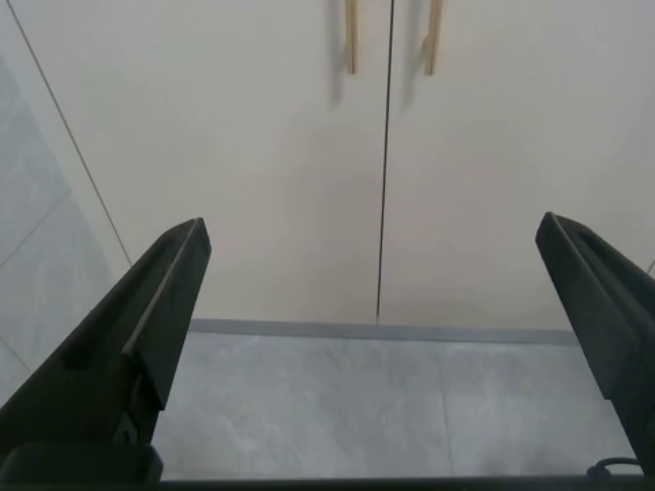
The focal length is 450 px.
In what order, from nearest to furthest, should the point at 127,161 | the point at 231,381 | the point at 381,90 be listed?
the point at 381,90 < the point at 127,161 < the point at 231,381

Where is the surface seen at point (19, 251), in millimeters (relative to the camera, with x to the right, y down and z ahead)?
(-371, 8, 537)

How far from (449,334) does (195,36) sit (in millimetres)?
665

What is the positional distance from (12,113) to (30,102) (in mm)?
28

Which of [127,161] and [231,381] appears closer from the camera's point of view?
[127,161]

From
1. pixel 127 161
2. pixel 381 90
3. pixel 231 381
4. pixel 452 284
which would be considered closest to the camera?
pixel 381 90

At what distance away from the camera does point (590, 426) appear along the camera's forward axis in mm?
723

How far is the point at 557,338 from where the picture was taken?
0.823 meters

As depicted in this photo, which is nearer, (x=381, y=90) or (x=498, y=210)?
(x=381, y=90)

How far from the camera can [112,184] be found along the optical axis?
2.000 feet

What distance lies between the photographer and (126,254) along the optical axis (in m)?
0.700

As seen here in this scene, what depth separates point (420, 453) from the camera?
70.9cm

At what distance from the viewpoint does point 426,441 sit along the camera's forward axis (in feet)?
2.372

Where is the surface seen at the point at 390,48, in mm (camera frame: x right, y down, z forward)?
(67, -207, 461)

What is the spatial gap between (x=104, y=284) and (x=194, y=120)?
1.085 feet

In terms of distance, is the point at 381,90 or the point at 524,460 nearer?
the point at 381,90

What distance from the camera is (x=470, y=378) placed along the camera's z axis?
2.621ft

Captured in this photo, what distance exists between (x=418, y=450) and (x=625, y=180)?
20.10 inches

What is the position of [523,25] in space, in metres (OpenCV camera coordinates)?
(0.196, -0.220, 0.430)

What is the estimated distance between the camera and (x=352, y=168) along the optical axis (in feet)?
1.837

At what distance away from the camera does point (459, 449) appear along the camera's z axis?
710mm

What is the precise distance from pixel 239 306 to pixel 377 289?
0.783 feet

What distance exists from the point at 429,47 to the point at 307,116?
0.157 metres
